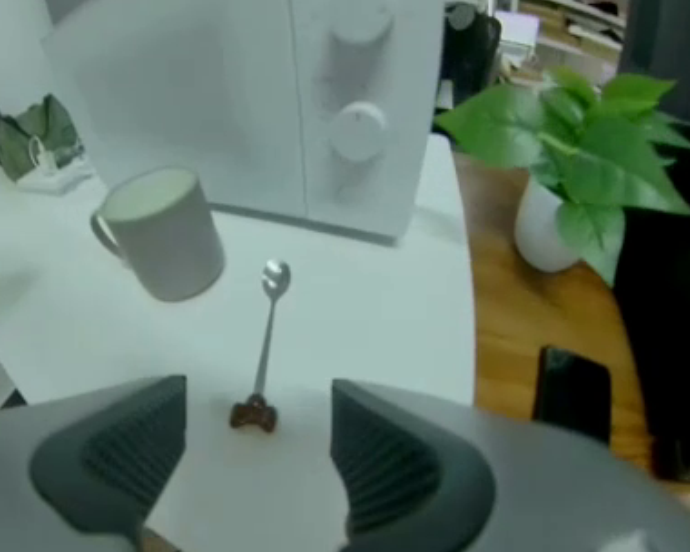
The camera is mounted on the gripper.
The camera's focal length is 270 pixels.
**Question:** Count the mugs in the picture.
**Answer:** There is one mug.

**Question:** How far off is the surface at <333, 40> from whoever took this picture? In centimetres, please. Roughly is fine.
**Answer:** around 14 cm

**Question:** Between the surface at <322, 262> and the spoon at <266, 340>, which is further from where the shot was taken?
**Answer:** the surface at <322, 262>

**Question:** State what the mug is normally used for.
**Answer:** Holding drinks

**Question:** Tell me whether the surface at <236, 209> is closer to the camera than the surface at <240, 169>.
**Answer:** no

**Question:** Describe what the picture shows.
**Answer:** A gripper points toward a spoon with a brown decorated handle end on a white surface, with a mug and a white appliance with knobs behind it and a leafy potted plant and a dark phone-like object on a wooden surface to the right.

